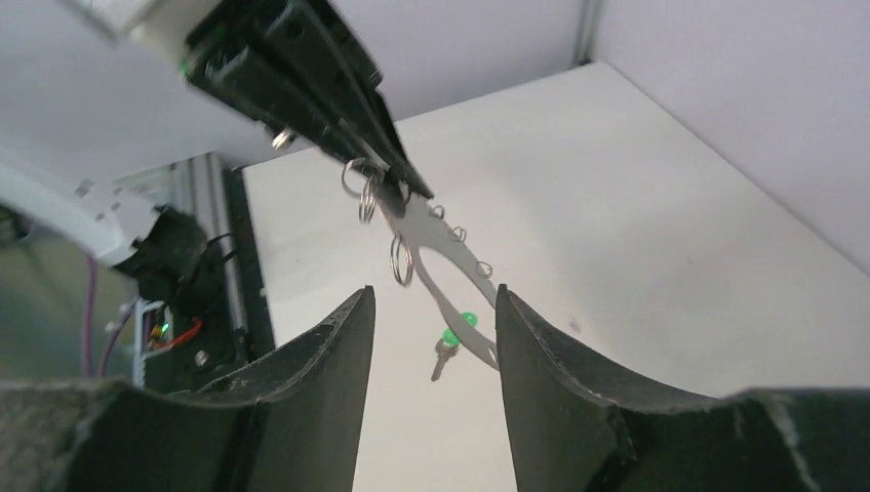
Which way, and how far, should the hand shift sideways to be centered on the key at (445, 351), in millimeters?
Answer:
Right: 10 millimeters
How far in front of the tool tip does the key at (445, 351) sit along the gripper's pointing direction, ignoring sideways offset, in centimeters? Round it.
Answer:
Approx. 15 centimeters
